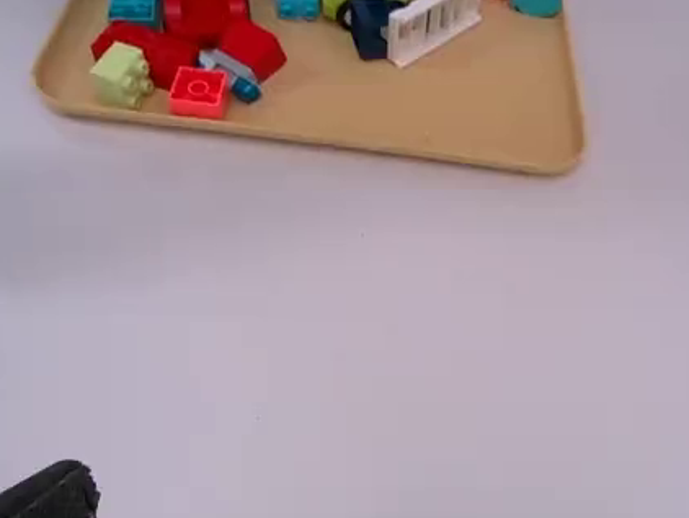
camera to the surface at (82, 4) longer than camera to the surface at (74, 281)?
yes
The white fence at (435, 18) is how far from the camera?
~0.484 metres
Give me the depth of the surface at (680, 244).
~0.415 metres
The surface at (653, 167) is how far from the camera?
~0.451 metres
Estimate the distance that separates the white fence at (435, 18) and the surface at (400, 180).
~0.147 metres
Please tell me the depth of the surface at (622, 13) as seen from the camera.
~0.547 metres
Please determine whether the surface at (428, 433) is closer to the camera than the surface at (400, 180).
yes
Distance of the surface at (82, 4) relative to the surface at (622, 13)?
~0.445 metres
